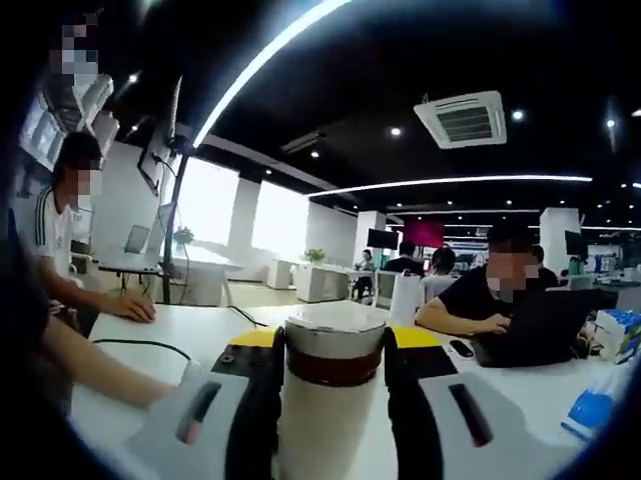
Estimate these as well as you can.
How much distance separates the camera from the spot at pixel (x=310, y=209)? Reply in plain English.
The spot at pixel (x=310, y=209) appears at a camera distance of 6.33 m.
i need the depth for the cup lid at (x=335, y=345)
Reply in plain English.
The depth of the cup lid at (x=335, y=345) is 0.09 m.
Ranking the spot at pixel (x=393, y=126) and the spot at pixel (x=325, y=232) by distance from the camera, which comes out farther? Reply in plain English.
Out of the spot at pixel (x=393, y=126) and the spot at pixel (x=325, y=232), the one further from the camera is the spot at pixel (x=325, y=232).
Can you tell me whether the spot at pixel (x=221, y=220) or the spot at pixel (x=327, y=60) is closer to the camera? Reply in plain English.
Of the spot at pixel (x=221, y=220) and the spot at pixel (x=327, y=60), the shallower in depth is the spot at pixel (x=327, y=60).
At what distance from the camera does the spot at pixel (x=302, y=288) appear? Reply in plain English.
The distance from the camera to the spot at pixel (x=302, y=288) comes out to 4.04 m.
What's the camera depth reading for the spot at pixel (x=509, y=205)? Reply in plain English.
The spot at pixel (x=509, y=205) is at a depth of 4.20 m.
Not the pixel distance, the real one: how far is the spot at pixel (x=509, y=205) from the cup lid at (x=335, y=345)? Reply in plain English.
Measured point to point, the spot at pixel (x=509, y=205) and the cup lid at (x=335, y=345) are 6.36 m apart.
